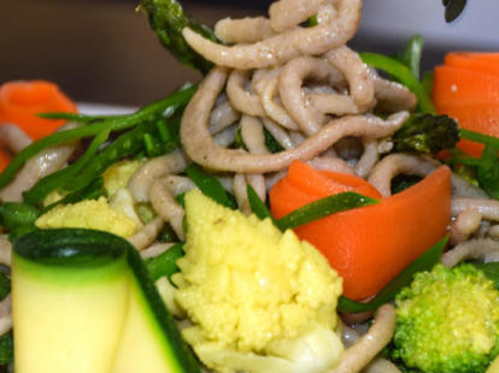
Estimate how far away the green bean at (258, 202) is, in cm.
207.8
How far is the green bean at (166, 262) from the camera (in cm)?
201.4
